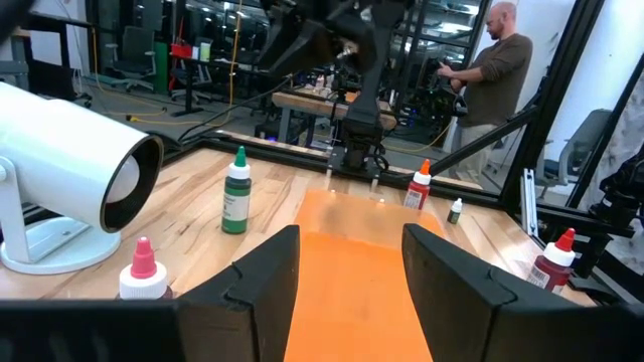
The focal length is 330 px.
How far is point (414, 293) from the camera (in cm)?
9.4
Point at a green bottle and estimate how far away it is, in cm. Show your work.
Pixel: (237, 180)
Edges: (233, 234), (241, 146)
Size in pixels = sqrt((241 - 233)^2 + (234 - 146)^2) = 88 px
Actual size ≈ 12.0 cm
Distance = focal length * actual size / size in pixels = 330 * 12.0 / 88 = 45.0 cm
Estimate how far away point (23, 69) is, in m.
2.57
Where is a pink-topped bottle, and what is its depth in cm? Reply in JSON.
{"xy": [144, 275], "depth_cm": 20.6}
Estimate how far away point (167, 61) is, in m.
3.94
